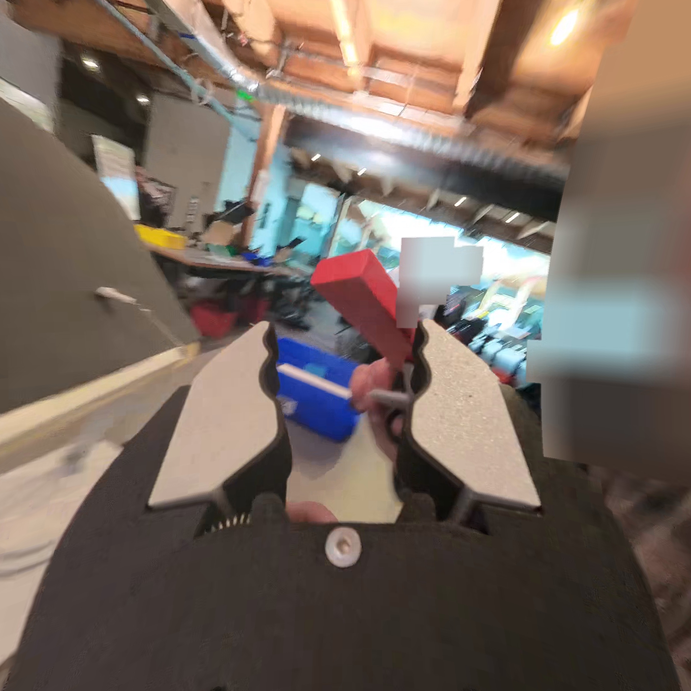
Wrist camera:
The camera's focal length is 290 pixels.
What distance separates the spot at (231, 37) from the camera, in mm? 3416 mm
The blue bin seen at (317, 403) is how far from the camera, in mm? 556 mm
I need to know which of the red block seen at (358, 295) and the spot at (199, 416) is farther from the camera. the red block seen at (358, 295)
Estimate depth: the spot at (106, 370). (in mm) 250 mm
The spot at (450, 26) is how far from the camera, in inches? 110.0 in
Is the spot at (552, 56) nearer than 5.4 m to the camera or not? yep
